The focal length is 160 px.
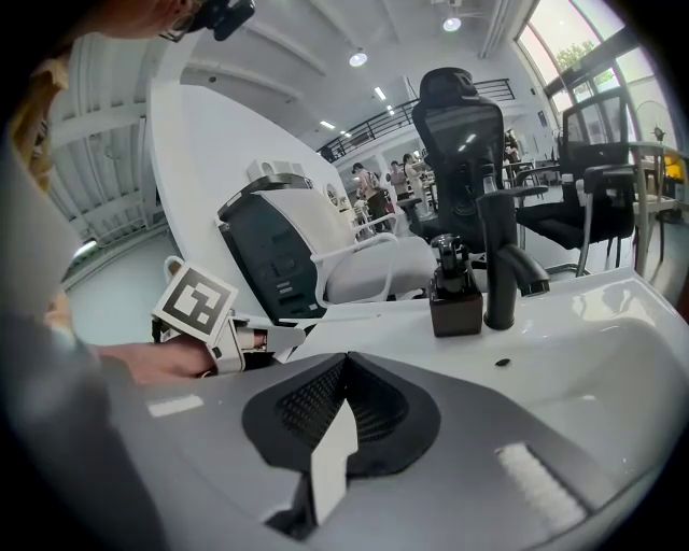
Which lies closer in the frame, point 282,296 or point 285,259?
point 285,259

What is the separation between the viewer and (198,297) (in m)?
0.12

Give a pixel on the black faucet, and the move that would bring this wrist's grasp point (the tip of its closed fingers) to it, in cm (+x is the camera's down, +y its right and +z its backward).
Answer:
(497, 264), offset (-6.3, 18.2, -4.1)

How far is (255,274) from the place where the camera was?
955 millimetres

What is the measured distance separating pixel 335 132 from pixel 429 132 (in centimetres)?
600.9

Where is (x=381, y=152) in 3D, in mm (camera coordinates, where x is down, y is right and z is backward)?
(-3671, 1068, -4222)

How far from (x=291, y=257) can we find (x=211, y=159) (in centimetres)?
196.1

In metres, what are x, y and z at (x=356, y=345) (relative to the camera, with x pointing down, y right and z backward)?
(0.126, 0.018, -0.266)

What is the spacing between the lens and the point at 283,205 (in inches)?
22.00

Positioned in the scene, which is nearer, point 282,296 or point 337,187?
point 282,296

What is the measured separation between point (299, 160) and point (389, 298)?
11.006 feet

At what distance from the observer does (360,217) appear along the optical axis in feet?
13.09

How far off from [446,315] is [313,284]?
76.8 cm

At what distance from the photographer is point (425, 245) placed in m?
0.65

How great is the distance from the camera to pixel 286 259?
34.00 inches

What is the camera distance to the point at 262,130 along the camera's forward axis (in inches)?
81.80

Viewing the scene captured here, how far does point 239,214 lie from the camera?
2.665ft

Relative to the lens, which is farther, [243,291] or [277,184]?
[243,291]
